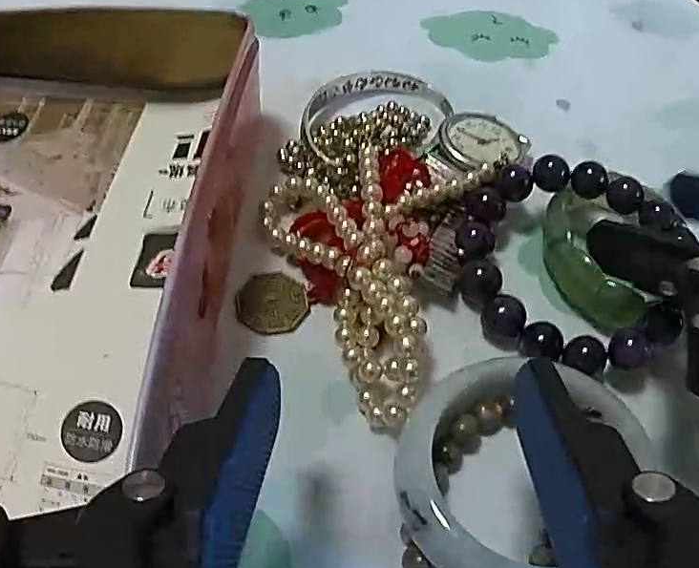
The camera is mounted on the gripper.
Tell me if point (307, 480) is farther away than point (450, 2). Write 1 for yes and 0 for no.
0
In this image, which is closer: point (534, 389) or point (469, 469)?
point (534, 389)
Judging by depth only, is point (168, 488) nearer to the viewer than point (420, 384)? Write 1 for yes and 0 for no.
1
